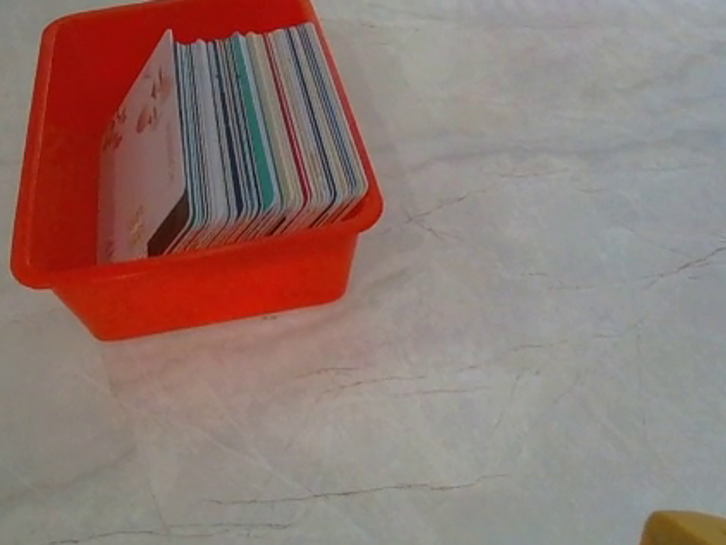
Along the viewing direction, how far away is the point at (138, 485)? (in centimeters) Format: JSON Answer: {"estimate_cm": 16.7}
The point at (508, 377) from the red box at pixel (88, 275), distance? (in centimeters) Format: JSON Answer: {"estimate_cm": 11.6}
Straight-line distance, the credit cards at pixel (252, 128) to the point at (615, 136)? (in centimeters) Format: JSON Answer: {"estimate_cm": 14.1}
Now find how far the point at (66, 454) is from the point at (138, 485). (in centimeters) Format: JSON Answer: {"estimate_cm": 2.3}
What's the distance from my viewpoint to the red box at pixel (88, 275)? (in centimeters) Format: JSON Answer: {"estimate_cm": 16.3}
